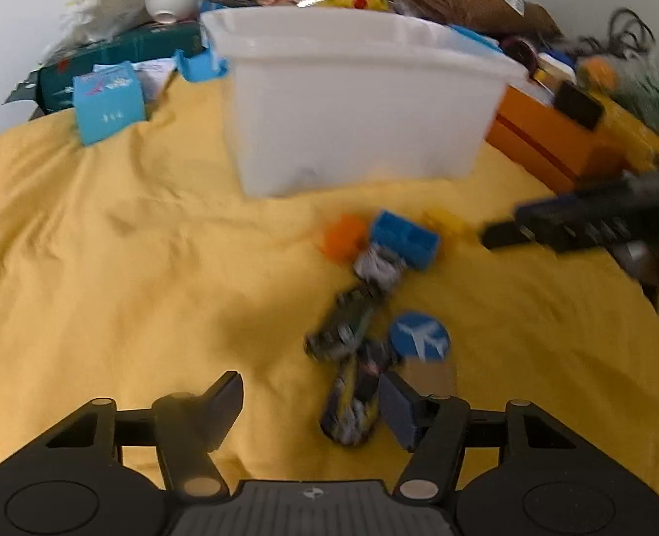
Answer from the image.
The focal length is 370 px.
Is it the white plastic bin at <359, 104> or the dark blue-yellow toy at <351, 403> that's farther from the camera? white plastic bin
Based on this photo, what's the distance between the blue block at <406, 238> and the yellow cloth at <113, 267>? (in inches) Leave out the unit. 7.7
Report the depth value at the blue round airplane badge at <420, 334>. (in inches) Leave out the unit. 8.3
Along the optical axis, what's the offset from the blue block at <406, 238> to the light blue box at <110, 102>? (in inches) Leave out the unit. 2.3
Between the teal box at <113, 53> and the dark green toy car at <341, 322>, which is nearer the lens? dark green toy car
How far is the spot at pixel <103, 455> from me, looking through this camera? (in inches) Leave out the unit. 2.3
depth of the yellow cloth at <113, 267>
(in inches) Leave out the unit. 7.7
